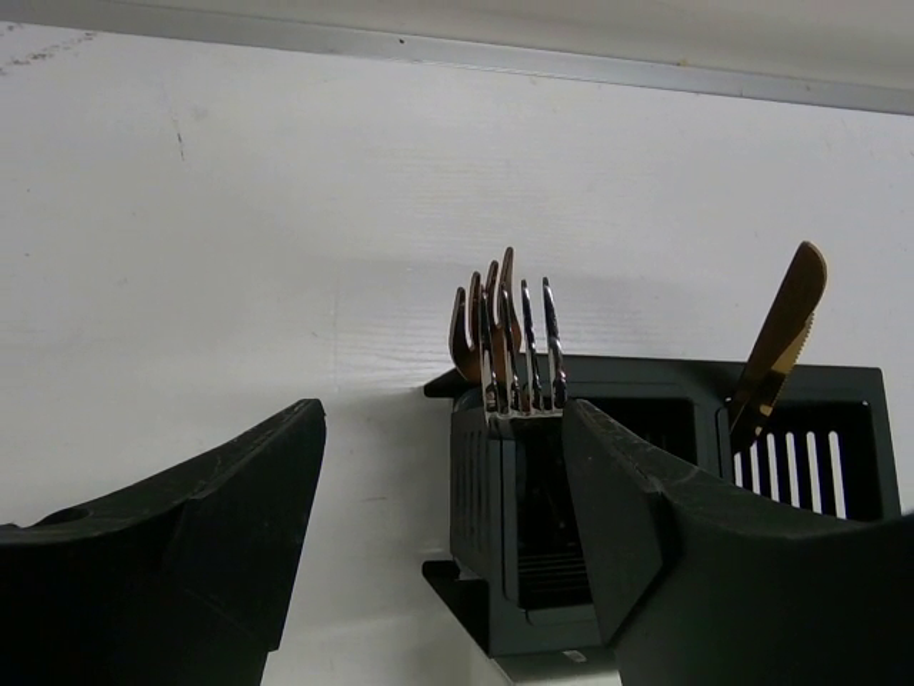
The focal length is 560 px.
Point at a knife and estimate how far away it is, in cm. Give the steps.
Position in the image: (789, 322)
Opposite edges: (755, 340), (796, 358)
Span in the image = √((796 − 755)² + (358 − 340)²) = 45 px
Physical span ≈ 1.6 cm
Depth = focal length × physical span / span in the image = 560 × 1.6 / 45 = 19.9 cm
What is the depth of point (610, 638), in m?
0.103
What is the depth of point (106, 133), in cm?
30.8
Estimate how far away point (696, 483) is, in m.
0.087
